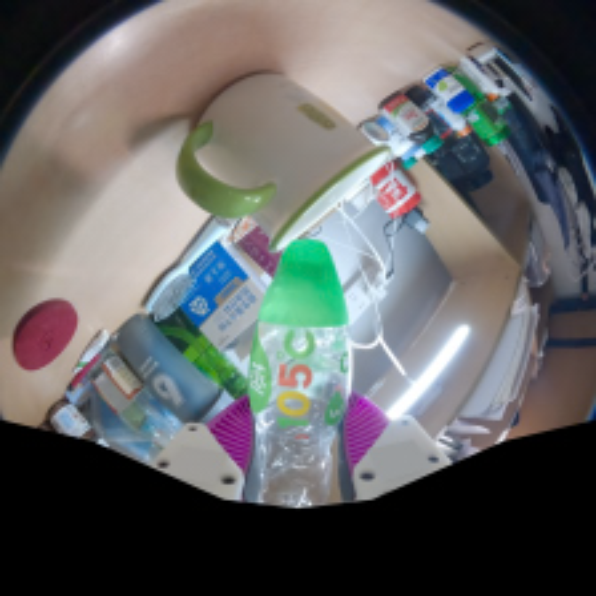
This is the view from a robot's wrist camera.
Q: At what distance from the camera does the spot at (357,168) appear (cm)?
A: I'd estimate 8.4 cm.
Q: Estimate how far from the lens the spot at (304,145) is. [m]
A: Roughly 0.087 m from the viewpoint.
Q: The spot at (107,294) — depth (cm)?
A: Somewhere near 17.0 cm.
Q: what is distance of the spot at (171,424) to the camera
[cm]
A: 28.2 cm, roughly.
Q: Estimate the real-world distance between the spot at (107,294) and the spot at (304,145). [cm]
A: Close to 21.6 cm.
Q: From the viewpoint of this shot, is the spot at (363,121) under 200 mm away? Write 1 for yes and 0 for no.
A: 0
